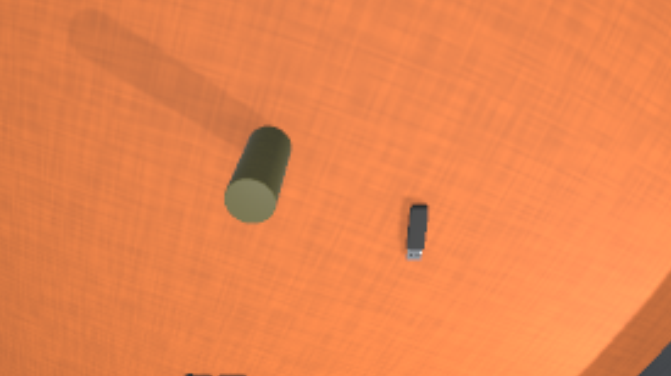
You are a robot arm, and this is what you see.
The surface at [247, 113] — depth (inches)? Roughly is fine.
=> 15 in
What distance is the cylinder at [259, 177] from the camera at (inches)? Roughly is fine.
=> 13 in
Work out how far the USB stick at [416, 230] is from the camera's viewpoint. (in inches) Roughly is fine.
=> 16 in
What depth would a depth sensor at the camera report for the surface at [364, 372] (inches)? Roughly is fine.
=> 20 in
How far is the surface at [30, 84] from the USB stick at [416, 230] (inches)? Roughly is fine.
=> 13 in
